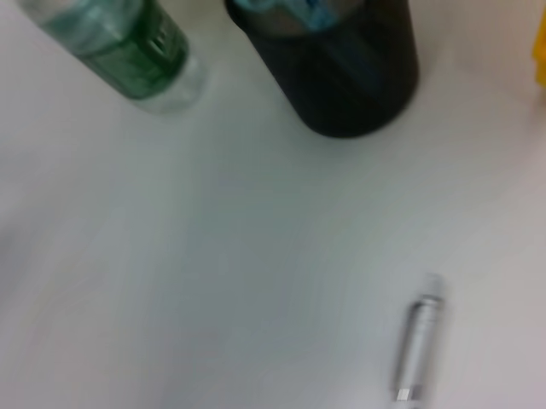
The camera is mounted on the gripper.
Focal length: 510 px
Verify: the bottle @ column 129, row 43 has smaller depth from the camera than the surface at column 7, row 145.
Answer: yes
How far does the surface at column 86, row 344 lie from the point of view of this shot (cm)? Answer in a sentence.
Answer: Seen from the camera, the surface at column 86, row 344 lies at a depth of 31.7 centimetres.
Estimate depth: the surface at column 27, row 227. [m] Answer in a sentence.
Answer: The distance from the camera to the surface at column 27, row 227 is 0.366 metres.
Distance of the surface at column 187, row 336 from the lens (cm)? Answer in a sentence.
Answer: The camera sees the surface at column 187, row 336 at a depth of 29.5 centimetres.
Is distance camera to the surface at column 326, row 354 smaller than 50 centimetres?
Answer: yes
